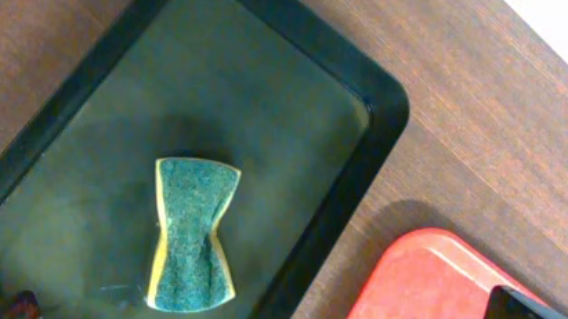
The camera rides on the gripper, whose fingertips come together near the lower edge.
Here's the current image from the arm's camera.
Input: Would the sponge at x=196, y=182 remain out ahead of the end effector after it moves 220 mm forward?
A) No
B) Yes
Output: A) No
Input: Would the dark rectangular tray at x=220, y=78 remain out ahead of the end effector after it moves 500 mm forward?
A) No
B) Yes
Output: A) No
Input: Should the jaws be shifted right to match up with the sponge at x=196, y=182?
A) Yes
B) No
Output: B) No
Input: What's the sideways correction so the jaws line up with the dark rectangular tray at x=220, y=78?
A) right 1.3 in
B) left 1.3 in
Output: B) left 1.3 in
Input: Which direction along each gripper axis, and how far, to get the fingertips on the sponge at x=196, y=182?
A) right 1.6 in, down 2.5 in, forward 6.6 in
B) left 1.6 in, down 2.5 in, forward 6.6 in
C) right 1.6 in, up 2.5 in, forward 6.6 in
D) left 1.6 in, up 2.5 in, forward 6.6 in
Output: B) left 1.6 in, down 2.5 in, forward 6.6 in
